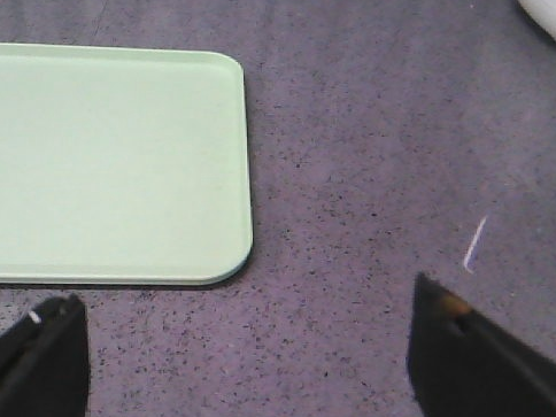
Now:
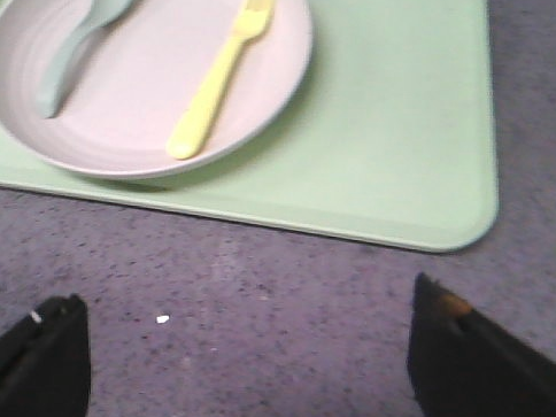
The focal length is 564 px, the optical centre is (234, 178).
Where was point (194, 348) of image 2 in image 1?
out of view
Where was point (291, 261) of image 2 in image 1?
hidden
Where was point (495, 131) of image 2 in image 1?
[255, 190]
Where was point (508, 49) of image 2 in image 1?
[264, 132]
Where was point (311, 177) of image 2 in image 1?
[97, 235]
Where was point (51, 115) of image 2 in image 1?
out of view
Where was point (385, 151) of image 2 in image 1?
[164, 209]
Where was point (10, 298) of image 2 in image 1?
out of view
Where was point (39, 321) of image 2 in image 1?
on the gripper
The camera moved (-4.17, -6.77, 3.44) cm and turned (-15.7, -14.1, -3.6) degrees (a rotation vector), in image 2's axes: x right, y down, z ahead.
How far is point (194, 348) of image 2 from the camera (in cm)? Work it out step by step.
Same point in image 1: out of view, so can't triangulate
Estimated depth ≈ 29.3 cm
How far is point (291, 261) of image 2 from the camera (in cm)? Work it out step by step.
Same point in image 1: hidden, so can't triangulate
Estimated depth ≈ 31.2 cm
